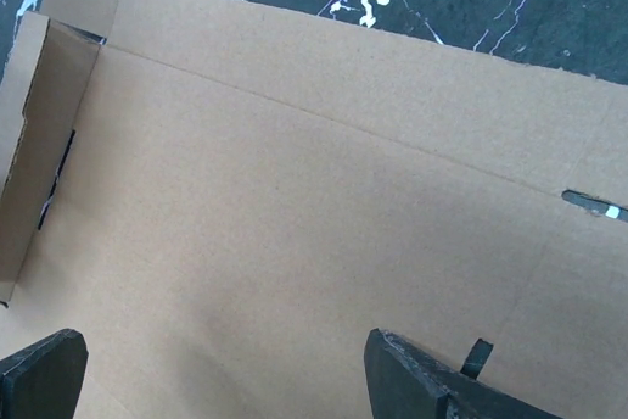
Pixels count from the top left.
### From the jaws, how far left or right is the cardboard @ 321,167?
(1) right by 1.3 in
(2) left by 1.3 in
1

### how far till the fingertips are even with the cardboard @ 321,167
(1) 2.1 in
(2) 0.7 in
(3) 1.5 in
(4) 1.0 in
1

